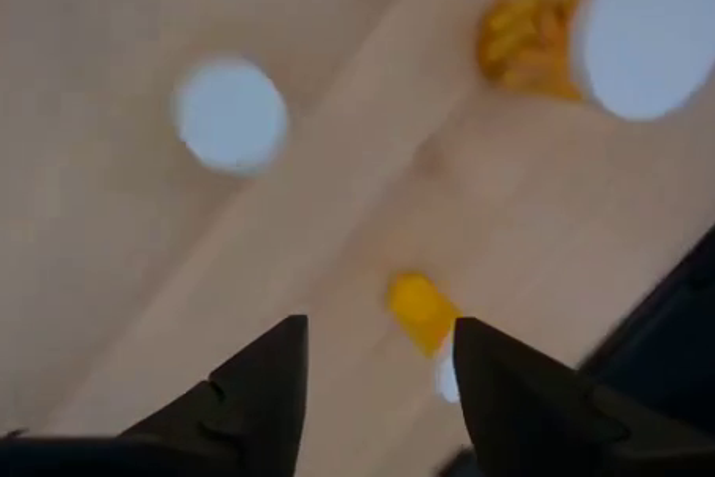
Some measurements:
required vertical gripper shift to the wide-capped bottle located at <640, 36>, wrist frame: up 6 centimetres
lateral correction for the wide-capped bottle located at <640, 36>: right
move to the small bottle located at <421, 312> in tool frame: right 2 centimetres, down 4 centimetres, forward 10 centimetres
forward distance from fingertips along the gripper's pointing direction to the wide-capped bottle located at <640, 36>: 6 centimetres
